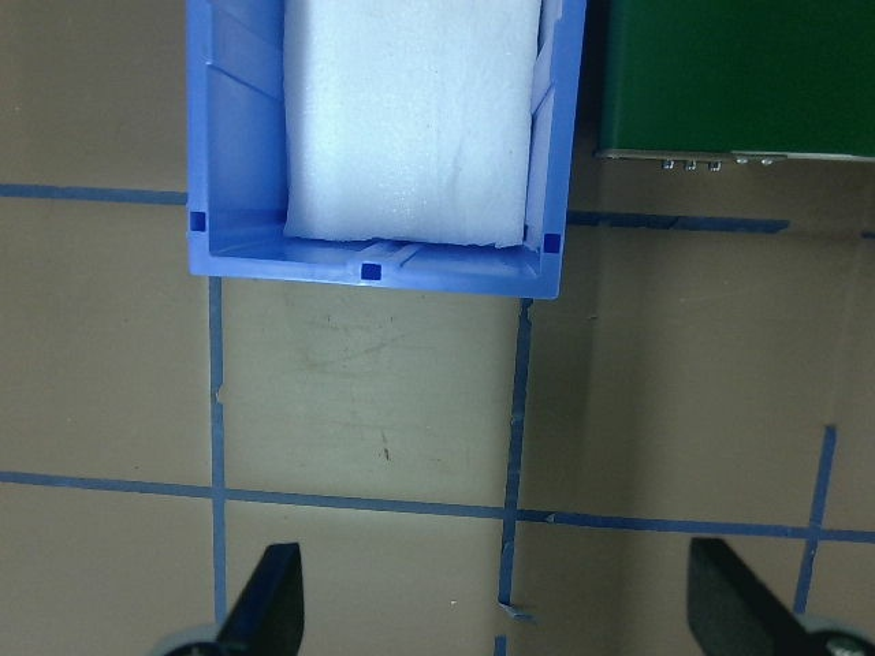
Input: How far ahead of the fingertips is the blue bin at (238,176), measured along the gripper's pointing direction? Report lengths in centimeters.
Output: 22.7
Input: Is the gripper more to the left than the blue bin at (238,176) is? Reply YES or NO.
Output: NO
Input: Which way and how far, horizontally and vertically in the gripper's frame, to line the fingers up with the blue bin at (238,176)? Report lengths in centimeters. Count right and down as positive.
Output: -13.3, -12.3
